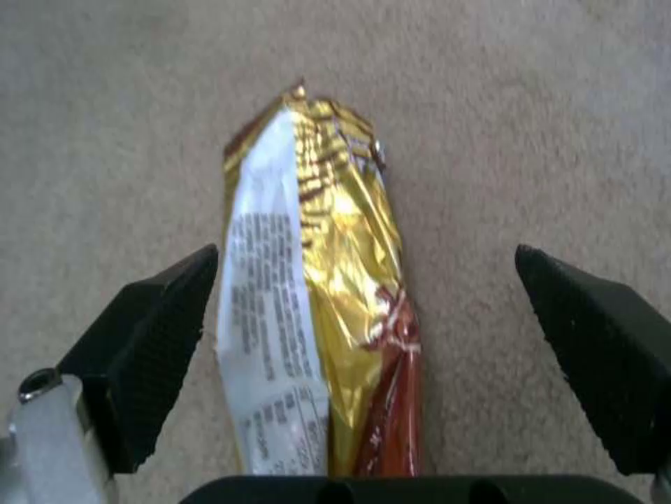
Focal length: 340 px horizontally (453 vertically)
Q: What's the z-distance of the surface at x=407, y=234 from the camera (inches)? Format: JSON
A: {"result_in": 5.7}
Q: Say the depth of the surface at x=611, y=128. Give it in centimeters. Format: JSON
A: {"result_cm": 15.4}
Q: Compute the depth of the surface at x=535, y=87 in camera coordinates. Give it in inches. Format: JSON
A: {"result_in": 6.5}
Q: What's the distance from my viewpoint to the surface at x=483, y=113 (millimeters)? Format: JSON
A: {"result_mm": 161}
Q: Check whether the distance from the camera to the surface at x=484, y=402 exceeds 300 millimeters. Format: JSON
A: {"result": false}
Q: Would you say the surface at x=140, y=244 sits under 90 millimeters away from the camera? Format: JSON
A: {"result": false}
